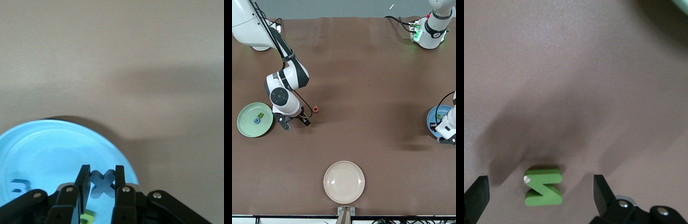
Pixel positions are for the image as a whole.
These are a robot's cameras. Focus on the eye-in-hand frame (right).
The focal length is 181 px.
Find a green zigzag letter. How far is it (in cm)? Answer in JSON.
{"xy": [543, 188], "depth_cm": 15.1}
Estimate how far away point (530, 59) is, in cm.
13.7
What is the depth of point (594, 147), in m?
0.155
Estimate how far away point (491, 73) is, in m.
0.137
